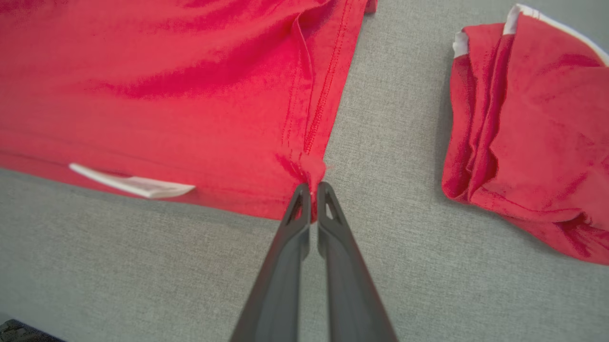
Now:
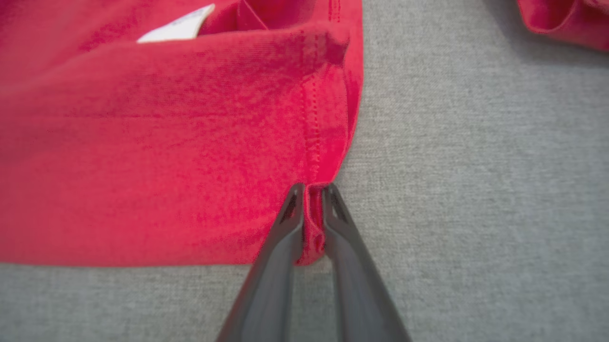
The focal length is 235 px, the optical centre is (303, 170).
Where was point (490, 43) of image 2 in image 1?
[422, 182]
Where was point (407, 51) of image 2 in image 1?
[367, 174]
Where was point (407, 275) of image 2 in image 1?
[319, 303]
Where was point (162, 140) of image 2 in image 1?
[210, 196]
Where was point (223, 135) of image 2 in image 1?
[245, 203]
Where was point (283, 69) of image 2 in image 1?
[287, 179]
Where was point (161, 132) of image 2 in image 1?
[211, 191]
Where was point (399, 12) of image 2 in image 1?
[374, 142]
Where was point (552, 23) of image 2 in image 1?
[454, 194]
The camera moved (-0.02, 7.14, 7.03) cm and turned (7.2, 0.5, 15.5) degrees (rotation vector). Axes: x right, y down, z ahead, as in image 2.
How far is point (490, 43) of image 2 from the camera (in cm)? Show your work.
Match in image 1: (422, 182)
Lens distortion: too large to triangulate
Depth ≈ 11.4 cm
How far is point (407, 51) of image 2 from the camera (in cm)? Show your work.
Match in image 1: (367, 174)
Lens distortion: small
With the camera's turn undone = (367, 174) rotated by (-7.2, -0.5, -15.5) degrees = (368, 186)
Shift in y = 186 - 51 = 135 px
Pixels from centre = 186 - 170 = 16 px
Depth = (focal length × move down - pixels from centre × move ahead) / shift = (235 × 7.14 - 16 × 7.03) / 135 = (1677.9 - 112.48) / 135 = 1565.42 / 135 = 11.6 cm
